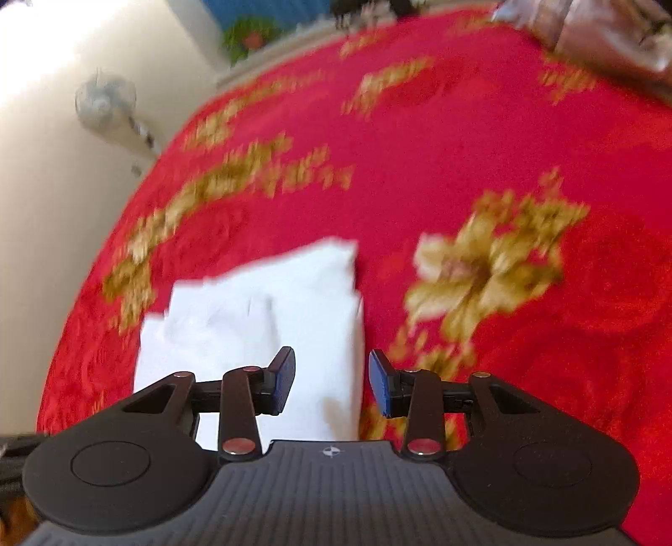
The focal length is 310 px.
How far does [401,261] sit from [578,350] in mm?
183

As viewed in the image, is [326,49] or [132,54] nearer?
[326,49]

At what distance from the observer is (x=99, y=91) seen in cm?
125.6

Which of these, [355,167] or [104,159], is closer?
[355,167]

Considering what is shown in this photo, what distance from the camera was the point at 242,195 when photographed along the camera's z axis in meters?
0.514

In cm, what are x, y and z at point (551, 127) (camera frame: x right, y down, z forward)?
(31.5, -22.1, 32.9)

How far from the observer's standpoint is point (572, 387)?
16.9 cm

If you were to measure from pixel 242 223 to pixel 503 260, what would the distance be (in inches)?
14.05

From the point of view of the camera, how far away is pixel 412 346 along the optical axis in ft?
0.797

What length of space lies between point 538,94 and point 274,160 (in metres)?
0.506

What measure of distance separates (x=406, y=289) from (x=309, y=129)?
0.447 m

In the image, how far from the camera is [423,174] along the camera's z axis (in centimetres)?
36.3

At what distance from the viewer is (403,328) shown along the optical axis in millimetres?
255

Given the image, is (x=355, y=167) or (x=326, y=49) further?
(x=326, y=49)

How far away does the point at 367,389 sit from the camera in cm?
21.9

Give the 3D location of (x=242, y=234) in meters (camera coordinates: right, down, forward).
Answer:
(-0.127, -0.068, 0.436)

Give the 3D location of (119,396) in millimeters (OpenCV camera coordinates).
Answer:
(-296, 160, 345)

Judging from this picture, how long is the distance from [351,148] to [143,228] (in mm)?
531

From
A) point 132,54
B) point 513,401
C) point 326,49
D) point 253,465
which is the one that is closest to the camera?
point 253,465

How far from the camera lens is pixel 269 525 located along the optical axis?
37 millimetres

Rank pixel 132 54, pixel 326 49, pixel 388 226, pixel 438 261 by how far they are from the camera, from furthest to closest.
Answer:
pixel 132 54 > pixel 326 49 > pixel 388 226 > pixel 438 261

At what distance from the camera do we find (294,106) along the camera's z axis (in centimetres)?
72.2
